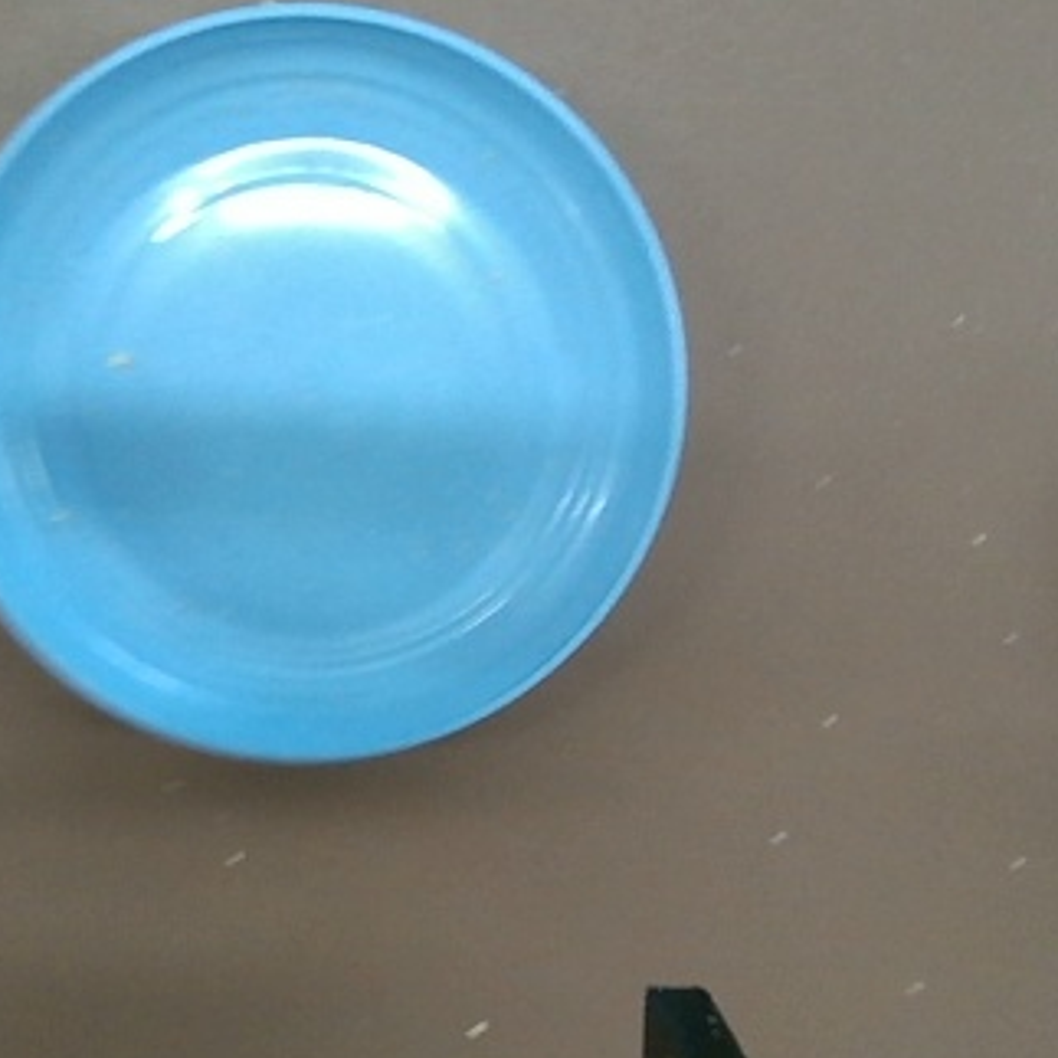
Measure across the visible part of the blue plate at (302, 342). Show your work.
Real size ≈ 19.7 cm
Edges: (230, 15), (377, 751)
Apparent size = √((377 − 230)² + (751 − 15)²) = 751 px
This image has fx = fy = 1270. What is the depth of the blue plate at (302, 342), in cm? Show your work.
Depth = focal length × real size / apparent size = 1270 × 19.7 / 751 = 33.3 cm
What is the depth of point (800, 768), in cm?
39.9
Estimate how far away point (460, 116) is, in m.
0.327
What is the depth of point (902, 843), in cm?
40.8
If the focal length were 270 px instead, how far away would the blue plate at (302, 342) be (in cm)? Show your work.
Depth = focal length × real size / apparent size = 270 × 19.7 / 751 = 7.1 cm
